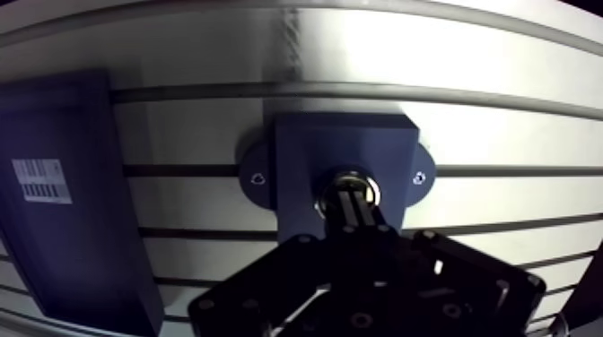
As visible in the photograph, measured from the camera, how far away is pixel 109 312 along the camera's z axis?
0.835ft

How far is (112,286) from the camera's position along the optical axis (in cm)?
24.9

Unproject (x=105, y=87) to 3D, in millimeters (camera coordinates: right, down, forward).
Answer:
(-104, -48, 172)

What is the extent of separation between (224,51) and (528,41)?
0.605ft

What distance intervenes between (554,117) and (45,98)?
0.32 meters

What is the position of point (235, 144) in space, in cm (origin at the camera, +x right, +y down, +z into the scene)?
(-3.1, -1.6, 19.9)

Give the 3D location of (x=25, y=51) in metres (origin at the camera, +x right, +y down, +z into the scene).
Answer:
(-0.171, -0.079, 0.166)

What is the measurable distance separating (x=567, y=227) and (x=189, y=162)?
0.32 m

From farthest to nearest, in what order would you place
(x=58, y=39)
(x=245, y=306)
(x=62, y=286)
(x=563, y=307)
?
1. (x=563, y=307)
2. (x=62, y=286)
3. (x=58, y=39)
4. (x=245, y=306)

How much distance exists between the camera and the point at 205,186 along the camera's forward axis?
8.37 inches

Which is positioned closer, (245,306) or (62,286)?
(245,306)

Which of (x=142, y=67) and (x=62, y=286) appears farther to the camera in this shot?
(x=62, y=286)

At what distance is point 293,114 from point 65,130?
145mm

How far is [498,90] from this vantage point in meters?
0.18

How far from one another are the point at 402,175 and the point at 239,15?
121 mm

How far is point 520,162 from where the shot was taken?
0.20m

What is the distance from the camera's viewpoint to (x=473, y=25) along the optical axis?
0.535ft

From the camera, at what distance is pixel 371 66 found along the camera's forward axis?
0.18m

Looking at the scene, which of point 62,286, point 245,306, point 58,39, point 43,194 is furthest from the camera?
point 62,286

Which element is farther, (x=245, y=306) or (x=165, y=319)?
(x=165, y=319)

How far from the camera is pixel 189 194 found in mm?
216

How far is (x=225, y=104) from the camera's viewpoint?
18.7cm

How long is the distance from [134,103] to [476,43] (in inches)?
7.99
